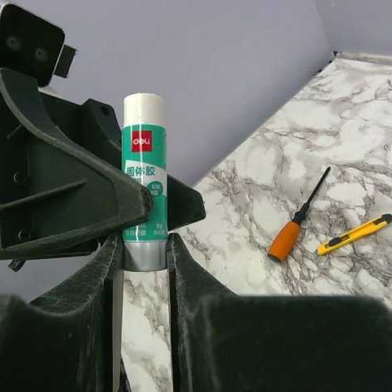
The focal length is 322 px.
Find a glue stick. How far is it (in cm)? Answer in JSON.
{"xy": [144, 180], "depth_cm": 13.3}
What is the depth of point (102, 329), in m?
0.086
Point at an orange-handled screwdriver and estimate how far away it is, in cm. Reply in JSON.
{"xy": [291, 233], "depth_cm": 47.5}
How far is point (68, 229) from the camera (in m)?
0.142
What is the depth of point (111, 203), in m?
0.129
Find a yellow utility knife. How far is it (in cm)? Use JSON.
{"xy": [353, 234], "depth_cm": 43.5}
